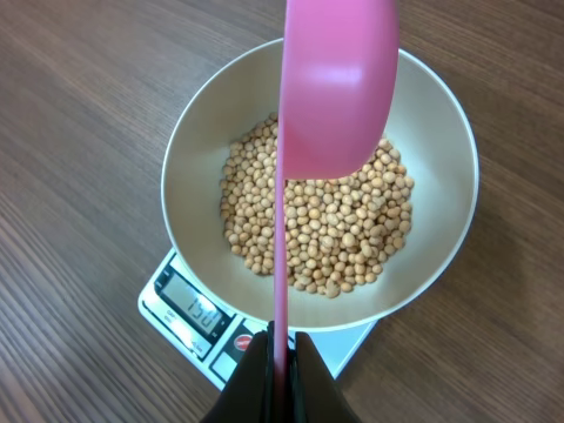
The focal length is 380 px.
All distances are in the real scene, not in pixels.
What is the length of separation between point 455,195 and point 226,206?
5.62 inches

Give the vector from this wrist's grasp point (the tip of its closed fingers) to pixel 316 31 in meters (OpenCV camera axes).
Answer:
(0.009, -0.082, 0.004)

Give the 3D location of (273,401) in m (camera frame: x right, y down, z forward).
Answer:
(-0.002, 0.035, 0.070)

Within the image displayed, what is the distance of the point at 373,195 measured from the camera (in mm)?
243

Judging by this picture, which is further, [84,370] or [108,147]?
[108,147]

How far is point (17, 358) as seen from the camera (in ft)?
1.046

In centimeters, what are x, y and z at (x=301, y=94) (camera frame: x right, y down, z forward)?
(0.5, -3.1, 10.0)

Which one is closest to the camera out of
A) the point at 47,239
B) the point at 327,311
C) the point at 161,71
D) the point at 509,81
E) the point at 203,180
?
the point at 327,311

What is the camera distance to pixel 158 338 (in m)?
0.299

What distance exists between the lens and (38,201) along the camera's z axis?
0.356m

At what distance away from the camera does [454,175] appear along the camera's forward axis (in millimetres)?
202

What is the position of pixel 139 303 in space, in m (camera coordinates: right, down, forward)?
(-0.110, 0.071, 0.295)

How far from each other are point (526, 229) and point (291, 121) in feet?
0.790

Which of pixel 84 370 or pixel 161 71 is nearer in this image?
pixel 84 370

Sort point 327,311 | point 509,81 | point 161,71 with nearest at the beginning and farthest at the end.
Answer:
point 327,311 < point 509,81 < point 161,71

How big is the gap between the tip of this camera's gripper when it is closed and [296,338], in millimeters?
11

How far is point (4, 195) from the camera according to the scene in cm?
36.6

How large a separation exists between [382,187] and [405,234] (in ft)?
0.109

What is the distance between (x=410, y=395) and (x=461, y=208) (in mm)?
143

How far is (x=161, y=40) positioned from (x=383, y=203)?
283 mm

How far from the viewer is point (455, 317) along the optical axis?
263 mm

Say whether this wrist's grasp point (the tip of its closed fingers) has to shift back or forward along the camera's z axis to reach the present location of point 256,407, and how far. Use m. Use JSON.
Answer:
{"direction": "back", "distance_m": 0.035}

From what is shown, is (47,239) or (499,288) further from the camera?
(47,239)

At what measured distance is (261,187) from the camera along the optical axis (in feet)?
0.823

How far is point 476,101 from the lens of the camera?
0.300 meters

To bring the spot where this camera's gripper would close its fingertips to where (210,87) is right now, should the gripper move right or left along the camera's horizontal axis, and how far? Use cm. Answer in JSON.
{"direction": "left", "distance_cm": 4.3}

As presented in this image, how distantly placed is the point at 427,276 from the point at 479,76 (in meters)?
0.209
